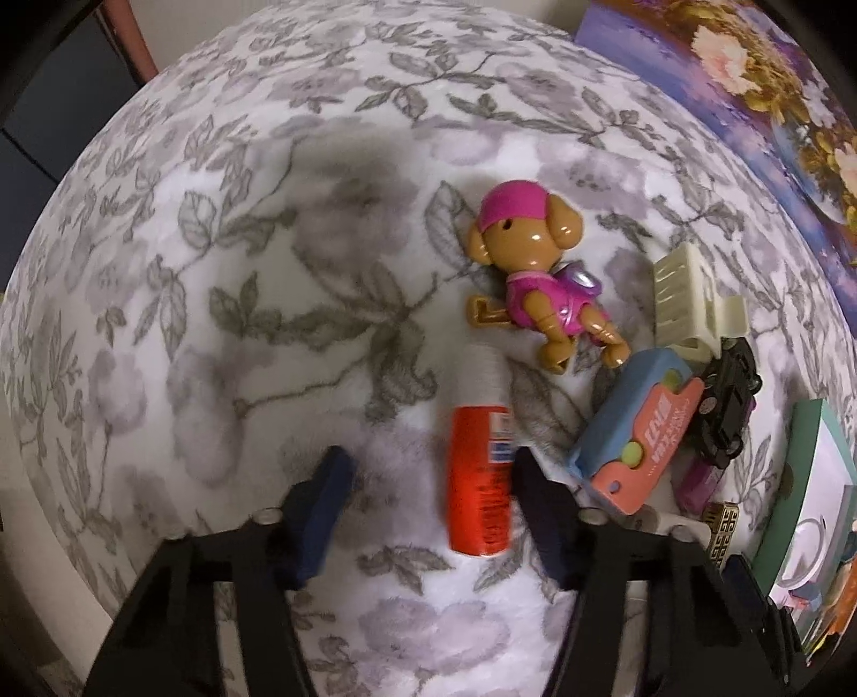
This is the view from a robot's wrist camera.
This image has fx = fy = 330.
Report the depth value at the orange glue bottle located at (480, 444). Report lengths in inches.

Approximately 4.1 inches.

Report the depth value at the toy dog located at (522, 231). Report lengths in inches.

Approximately 4.2 inches.

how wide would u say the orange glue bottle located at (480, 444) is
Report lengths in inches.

Around 0.9 inches, I'd say.

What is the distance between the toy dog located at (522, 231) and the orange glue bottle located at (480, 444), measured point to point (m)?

~0.076 meters

